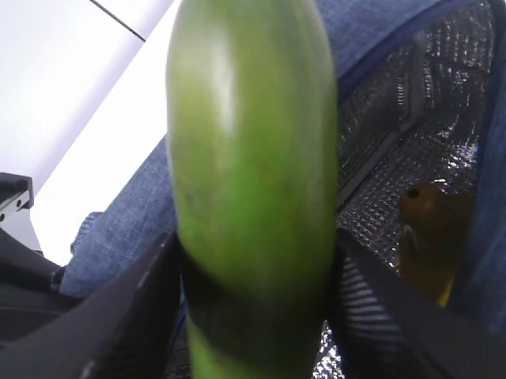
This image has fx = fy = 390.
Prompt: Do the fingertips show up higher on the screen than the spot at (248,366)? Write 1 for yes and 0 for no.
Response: 1

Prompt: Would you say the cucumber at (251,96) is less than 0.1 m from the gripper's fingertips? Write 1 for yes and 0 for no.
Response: 1

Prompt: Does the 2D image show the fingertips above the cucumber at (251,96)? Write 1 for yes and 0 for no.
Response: 0

